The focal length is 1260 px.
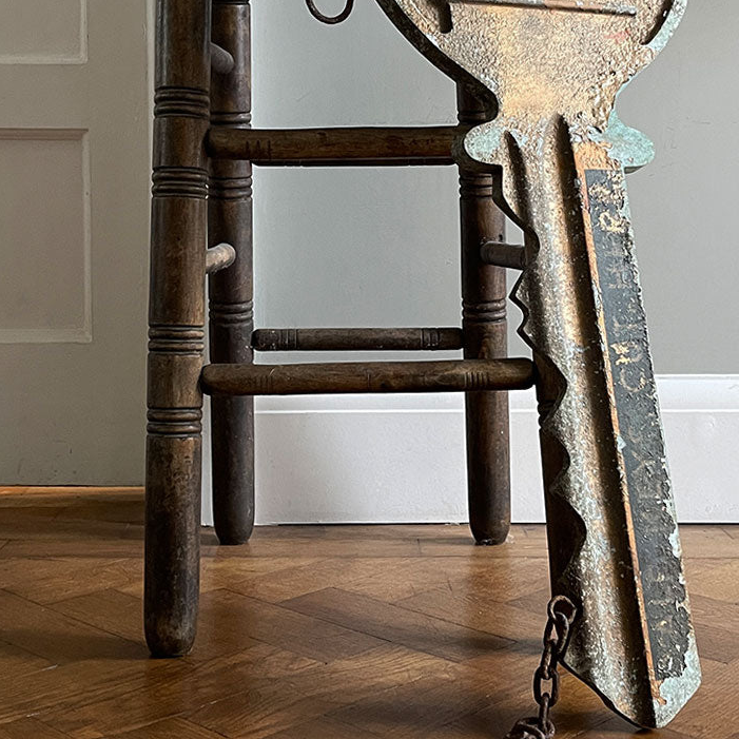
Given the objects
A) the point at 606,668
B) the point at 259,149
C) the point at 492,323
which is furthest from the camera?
the point at 492,323

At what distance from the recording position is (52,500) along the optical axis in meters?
1.78

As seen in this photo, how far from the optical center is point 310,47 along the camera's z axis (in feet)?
5.20

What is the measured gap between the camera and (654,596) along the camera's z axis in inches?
37.8

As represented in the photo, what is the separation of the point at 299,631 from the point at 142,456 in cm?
75

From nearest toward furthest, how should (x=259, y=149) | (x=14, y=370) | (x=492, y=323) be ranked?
(x=259, y=149), (x=492, y=323), (x=14, y=370)

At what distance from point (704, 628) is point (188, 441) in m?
0.51

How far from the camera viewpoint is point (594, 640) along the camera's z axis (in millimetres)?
939

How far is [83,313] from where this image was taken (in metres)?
1.83

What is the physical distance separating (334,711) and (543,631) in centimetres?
26

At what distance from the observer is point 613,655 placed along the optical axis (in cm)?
94

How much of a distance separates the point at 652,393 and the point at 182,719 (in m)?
0.44

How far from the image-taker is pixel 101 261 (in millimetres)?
1815

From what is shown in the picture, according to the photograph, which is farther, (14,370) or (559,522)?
(14,370)

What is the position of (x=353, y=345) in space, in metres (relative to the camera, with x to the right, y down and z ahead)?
(-0.02, -0.03, 1.46)

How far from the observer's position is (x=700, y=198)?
1.62 meters

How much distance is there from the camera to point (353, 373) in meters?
1.08

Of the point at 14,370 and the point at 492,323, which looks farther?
the point at 14,370

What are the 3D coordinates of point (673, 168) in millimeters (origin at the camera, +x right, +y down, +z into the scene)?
(389, -258, 1610)

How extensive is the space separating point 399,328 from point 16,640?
1.94 ft

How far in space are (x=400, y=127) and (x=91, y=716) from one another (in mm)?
731

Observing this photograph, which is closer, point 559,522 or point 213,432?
point 559,522

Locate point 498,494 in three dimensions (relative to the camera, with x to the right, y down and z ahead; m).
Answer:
(0.15, 0.15, 1.49)
